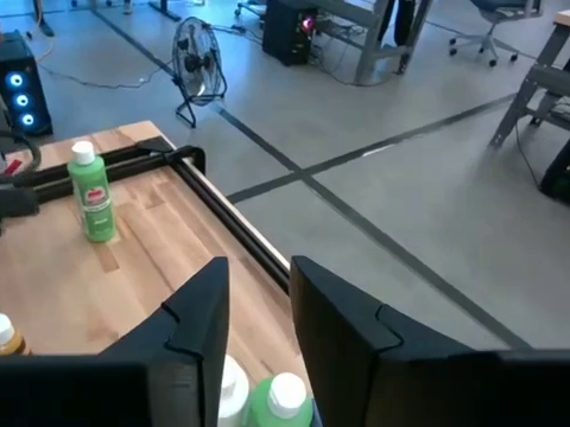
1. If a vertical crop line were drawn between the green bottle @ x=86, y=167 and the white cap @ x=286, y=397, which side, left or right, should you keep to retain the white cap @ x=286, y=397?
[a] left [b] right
b
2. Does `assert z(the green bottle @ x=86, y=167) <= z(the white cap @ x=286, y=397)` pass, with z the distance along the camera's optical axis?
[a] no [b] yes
a
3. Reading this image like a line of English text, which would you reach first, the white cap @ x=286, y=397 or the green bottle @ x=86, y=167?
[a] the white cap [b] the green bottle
b
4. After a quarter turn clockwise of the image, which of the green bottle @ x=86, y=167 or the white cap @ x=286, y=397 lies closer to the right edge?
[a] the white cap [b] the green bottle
b
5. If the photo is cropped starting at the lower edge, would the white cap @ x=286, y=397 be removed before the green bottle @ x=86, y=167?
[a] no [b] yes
b
